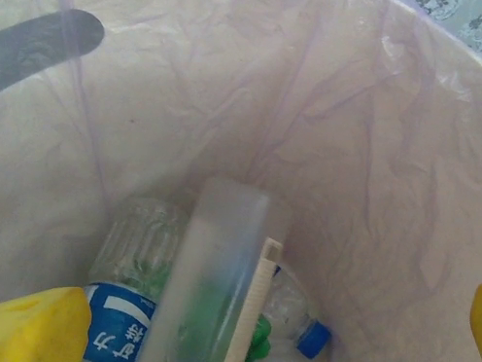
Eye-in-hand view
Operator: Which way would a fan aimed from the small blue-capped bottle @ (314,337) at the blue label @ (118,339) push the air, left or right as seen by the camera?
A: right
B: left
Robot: B: left
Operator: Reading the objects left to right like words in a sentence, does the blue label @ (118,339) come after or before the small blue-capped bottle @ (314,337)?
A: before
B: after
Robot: A: before
